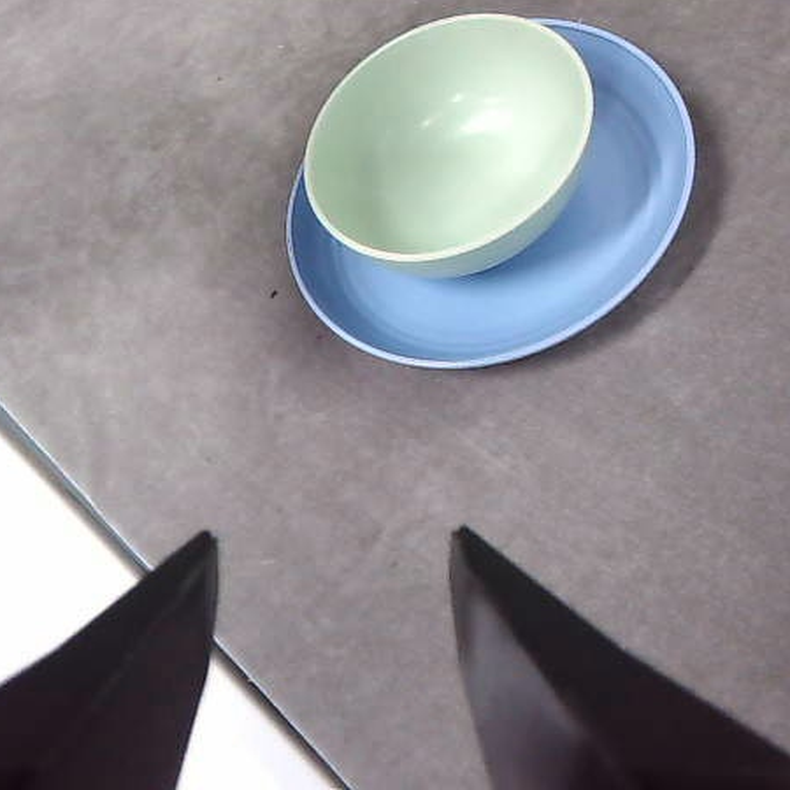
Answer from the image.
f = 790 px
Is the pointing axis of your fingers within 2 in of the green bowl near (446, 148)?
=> No
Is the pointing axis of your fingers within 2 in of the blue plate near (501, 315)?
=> No
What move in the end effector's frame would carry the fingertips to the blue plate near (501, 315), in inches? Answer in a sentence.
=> It's 3.2 in right, 1.7 in down and 10.2 in forward in the gripper's frame.
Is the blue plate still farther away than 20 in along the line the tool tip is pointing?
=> No
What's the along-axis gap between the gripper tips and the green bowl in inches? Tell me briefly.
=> About 12.8 in.
